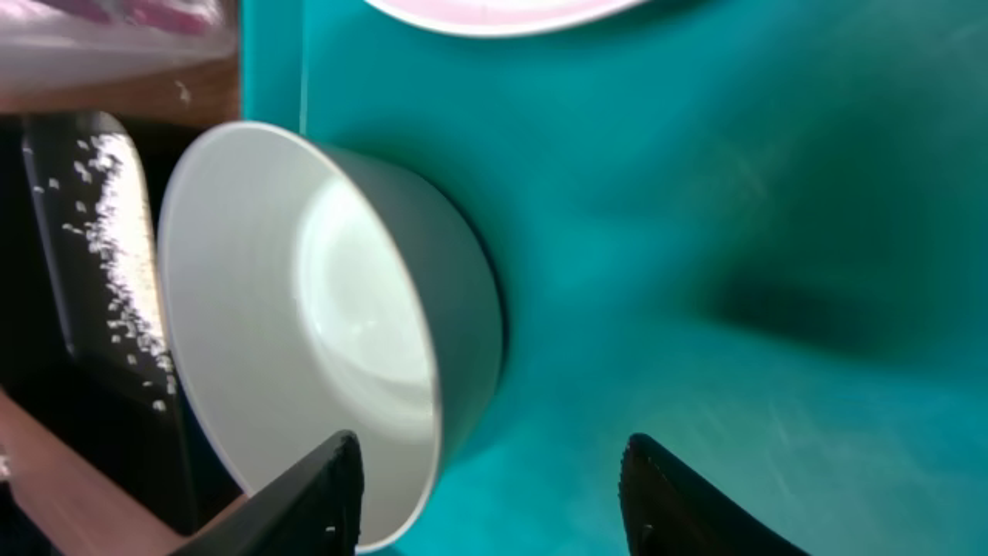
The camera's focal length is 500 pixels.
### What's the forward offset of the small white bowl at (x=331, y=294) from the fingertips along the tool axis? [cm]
The axial distance from the jaws to the small white bowl at (x=331, y=294) is 9.5 cm.

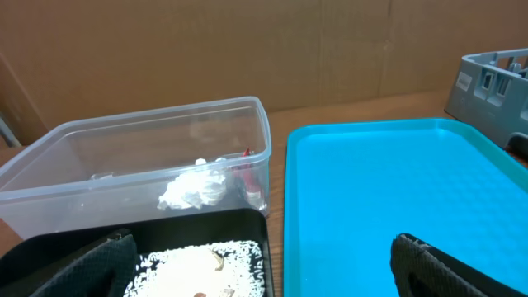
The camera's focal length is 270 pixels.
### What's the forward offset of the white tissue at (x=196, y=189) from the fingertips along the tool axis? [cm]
The axial distance from the jaws to the white tissue at (x=196, y=189) is 16.5 cm.

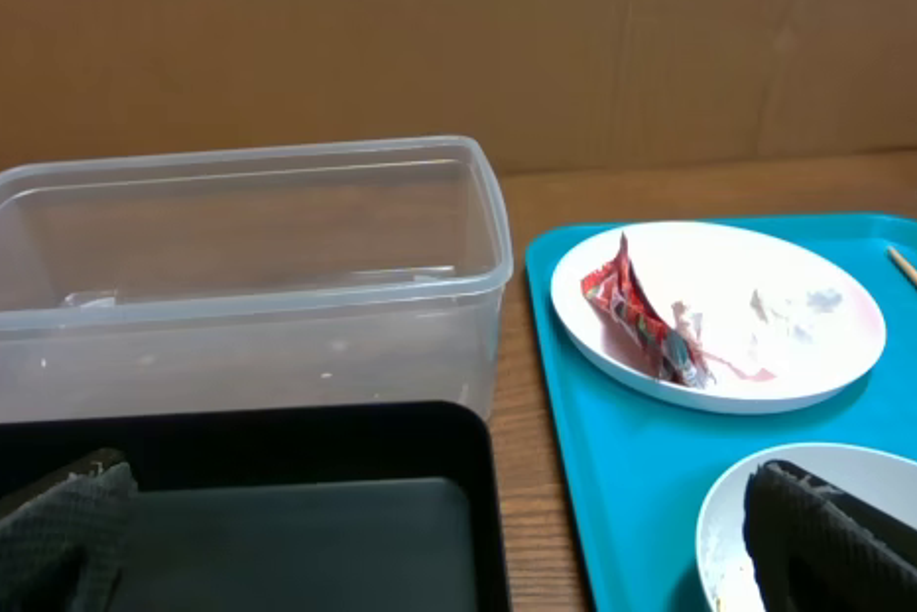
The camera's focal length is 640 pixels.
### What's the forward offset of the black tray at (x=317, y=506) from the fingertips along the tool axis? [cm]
The axial distance from the jaws to the black tray at (x=317, y=506) is 13.8 cm.

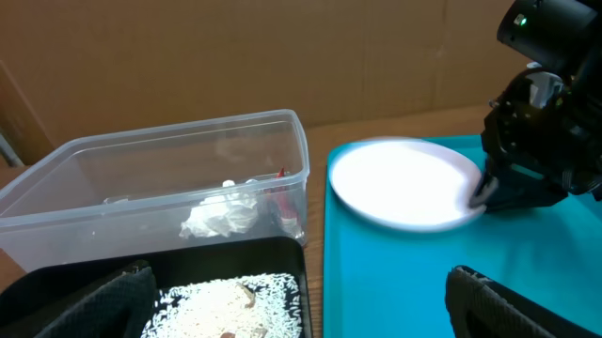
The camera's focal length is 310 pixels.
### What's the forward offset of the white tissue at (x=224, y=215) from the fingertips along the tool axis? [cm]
The axial distance from the jaws to the white tissue at (x=224, y=215) is 16.5 cm.

